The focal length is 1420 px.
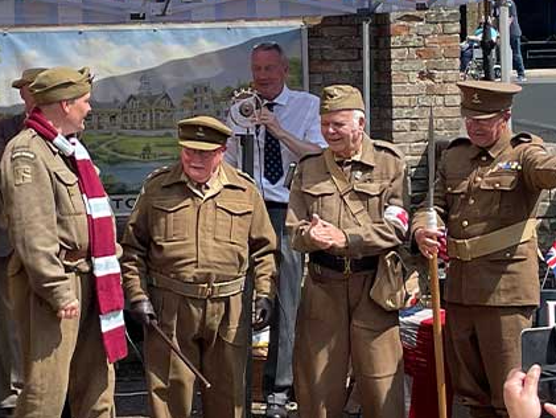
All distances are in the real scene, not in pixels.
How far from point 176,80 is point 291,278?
2313 mm

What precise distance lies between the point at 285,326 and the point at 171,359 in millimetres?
1827

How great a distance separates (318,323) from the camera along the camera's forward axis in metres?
6.67

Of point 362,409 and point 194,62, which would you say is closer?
point 362,409

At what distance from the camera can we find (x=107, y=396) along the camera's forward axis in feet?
21.3

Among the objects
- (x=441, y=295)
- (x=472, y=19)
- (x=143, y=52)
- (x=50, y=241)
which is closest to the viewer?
(x=50, y=241)

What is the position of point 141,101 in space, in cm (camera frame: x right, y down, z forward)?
(-95, -75, 1000)

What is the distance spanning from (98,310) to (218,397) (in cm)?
72

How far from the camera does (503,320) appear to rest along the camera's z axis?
6504 mm

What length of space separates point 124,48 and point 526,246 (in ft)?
14.0

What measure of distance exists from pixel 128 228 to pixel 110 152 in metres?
3.38

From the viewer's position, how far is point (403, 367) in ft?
22.7

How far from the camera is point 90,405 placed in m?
6.47

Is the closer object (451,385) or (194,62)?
(451,385)

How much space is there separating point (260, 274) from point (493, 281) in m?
1.09

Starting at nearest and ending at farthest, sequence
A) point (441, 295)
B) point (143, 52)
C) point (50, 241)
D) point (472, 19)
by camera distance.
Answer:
point (50, 241) < point (441, 295) < point (143, 52) < point (472, 19)

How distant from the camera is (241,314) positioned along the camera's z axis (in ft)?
21.8

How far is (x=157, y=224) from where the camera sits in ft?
21.5

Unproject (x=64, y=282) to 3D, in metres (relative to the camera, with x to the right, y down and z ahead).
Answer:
(-0.92, 0.31, 6.12)

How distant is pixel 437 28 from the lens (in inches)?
409

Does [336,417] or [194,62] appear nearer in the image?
[336,417]

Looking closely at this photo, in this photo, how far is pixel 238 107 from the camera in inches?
322

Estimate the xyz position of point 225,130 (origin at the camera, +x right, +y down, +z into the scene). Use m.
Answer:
(-0.24, -0.36, 6.51)
